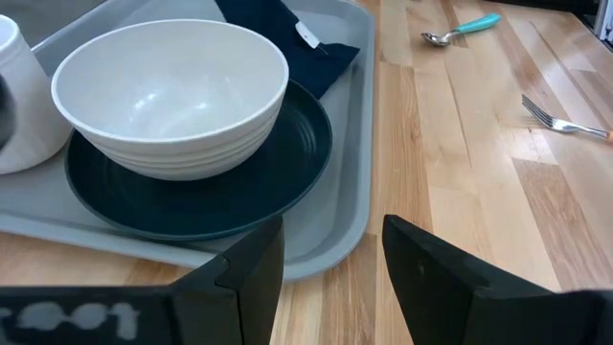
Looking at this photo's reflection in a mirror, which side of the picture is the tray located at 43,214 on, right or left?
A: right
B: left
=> A
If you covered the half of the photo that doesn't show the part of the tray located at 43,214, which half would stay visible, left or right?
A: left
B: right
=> A
